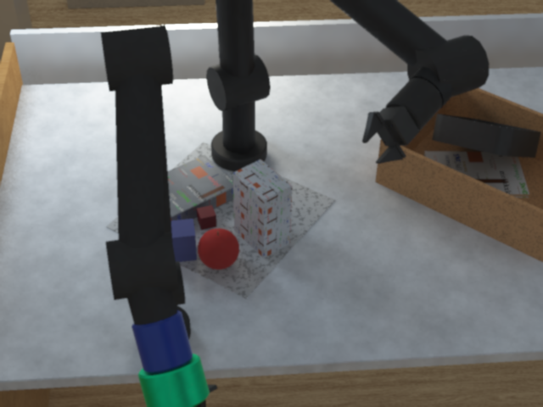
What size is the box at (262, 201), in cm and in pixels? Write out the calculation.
Physical size ≈ 19.4 cm
Endpoints: (262, 161), (262, 257)
Apparent size = 257 − 161 = 96 px
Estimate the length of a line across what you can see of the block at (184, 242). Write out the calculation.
Physical size ≈ 8.4 cm
Endpoints: (182, 219), (186, 261)
Apparent size = √((186 − 182)² + (261 − 219)²) = 42 px
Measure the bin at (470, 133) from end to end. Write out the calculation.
Physical size ≈ 23.2 cm
Endpoints: (434, 126), (537, 146)
Apparent size = √((537 − 434)² + (146 − 126)²) = 105 px
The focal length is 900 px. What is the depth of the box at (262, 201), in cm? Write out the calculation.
Depth = focal length × physical size / apparent size = 900 × 19.4 / 96 = 181.9 cm
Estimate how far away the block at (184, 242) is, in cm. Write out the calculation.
Depth = focal length × physical size / apparent size = 900 × 8.4 / 42 = 180.0 cm
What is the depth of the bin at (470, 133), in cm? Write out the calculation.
Depth = focal length × physical size / apparent size = 900 × 23.2 / 105 = 198.9 cm
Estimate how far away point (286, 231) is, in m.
1.81
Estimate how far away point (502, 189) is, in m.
1.96
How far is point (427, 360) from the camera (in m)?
1.65
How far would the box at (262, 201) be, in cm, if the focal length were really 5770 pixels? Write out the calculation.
Depth = focal length × physical size / apparent size = 5770 × 19.4 / 96 = 1166.0 cm
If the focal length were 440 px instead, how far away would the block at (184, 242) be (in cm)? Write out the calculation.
Depth = focal length × physical size / apparent size = 440 × 8.4 / 42 = 88.0 cm
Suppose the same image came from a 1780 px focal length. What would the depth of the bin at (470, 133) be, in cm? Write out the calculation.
Depth = focal length × physical size / apparent size = 1780 × 23.2 / 105 = 393.3 cm
